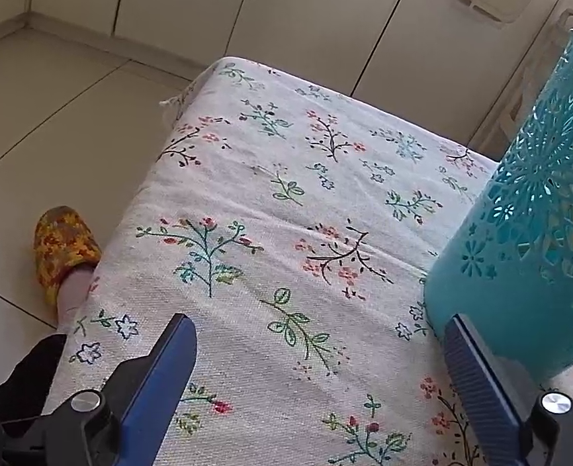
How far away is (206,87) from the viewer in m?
0.288

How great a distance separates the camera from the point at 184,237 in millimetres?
183

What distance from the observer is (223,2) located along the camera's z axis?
3.092ft

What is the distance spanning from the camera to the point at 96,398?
0.243 ft

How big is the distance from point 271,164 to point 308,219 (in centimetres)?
4.6

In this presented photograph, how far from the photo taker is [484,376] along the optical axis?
8.5 centimetres

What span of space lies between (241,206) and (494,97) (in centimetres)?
101.7

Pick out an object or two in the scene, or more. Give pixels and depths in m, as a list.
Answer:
- floral tablecloth (293, 286): 0.188 m

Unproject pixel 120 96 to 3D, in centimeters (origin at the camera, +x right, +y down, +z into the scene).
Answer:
(-44.6, -35.2, 97.4)

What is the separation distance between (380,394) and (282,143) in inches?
6.68

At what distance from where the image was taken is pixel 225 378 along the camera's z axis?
0.476ft

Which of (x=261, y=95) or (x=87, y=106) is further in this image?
(x=87, y=106)

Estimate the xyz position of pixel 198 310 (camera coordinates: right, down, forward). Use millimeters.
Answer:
(-36, 31, 161)

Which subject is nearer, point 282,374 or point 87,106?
point 282,374

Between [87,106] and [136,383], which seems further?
[87,106]

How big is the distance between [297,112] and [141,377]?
0.253 m

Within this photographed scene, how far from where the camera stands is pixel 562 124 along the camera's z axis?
0.425 ft

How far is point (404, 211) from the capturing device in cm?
26.6
